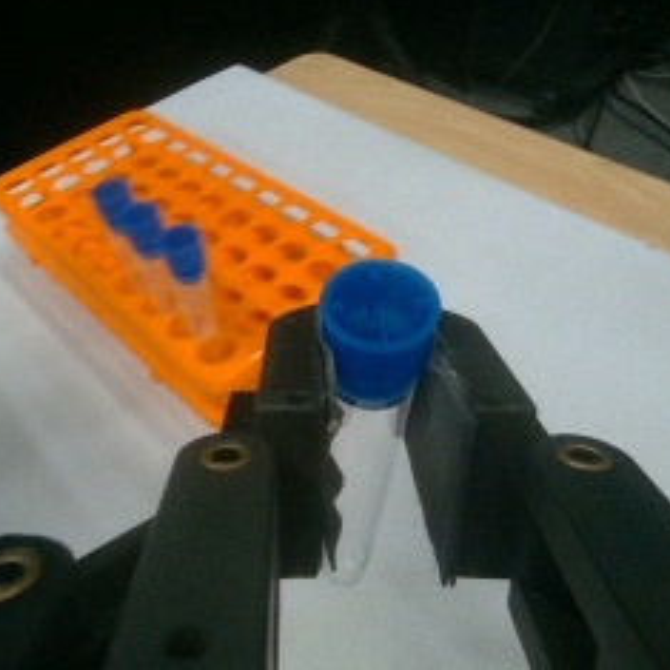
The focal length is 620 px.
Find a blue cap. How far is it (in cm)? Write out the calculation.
Pixel: (380, 306)
Opposite edges: (380, 260), (380, 406)
Apparent size = 406 − 260 = 146 px
Real size ≈ 2.1 cm
Distance from the camera = focal length × real size / apparent size = 620 × 2.1 / 146 = 8.9 cm
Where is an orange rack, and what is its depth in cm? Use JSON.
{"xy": [280, 240], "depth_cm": 32.5}
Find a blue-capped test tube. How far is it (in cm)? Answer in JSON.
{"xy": [183, 238], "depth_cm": 23.0}
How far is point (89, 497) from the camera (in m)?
0.288
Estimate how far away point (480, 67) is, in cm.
146.0
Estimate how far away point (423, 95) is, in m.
0.548
